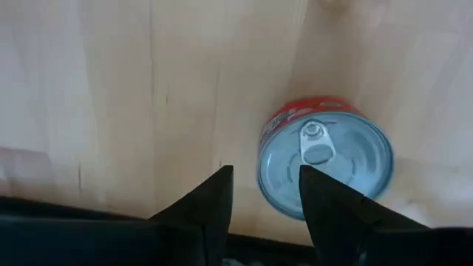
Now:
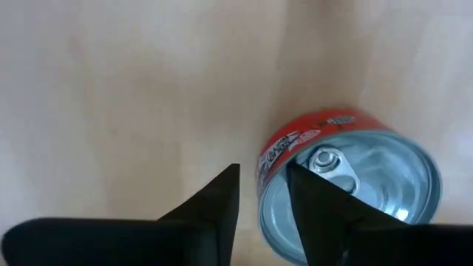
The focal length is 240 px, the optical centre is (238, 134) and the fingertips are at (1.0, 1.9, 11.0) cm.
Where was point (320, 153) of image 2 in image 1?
[309, 125]
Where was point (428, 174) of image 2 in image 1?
[386, 150]
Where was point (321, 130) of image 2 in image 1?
[313, 108]
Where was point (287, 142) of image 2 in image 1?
[287, 114]
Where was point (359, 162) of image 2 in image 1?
[337, 137]
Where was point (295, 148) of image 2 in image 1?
[292, 119]
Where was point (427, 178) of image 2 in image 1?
[385, 154]
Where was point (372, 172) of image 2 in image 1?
[345, 145]
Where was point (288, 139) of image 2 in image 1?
[288, 112]
